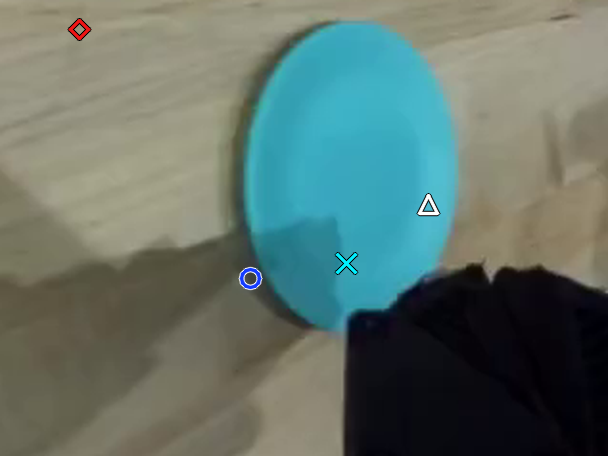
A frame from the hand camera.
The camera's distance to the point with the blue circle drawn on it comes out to 237 millimeters.
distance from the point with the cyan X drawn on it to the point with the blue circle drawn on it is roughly 43 millimeters
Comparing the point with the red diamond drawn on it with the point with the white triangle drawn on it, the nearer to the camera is the point with the red diamond drawn on it.
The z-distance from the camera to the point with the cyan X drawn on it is 263 millimeters.
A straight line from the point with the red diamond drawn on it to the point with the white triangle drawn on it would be 158 millimeters long.
